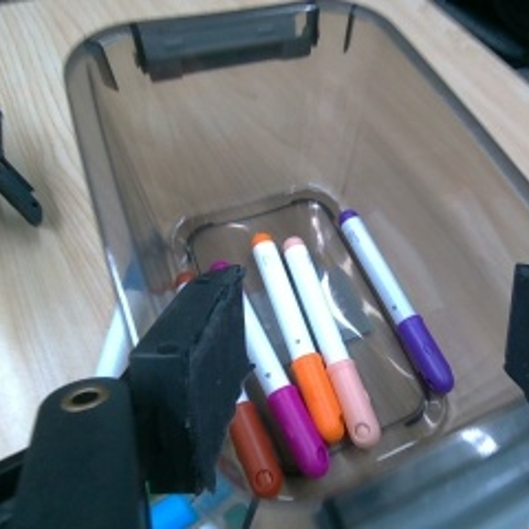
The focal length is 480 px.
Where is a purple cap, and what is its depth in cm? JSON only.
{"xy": [287, 406], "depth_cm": 24.4}
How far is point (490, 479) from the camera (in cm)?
15.5
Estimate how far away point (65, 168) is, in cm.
33.6
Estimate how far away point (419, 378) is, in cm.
28.4
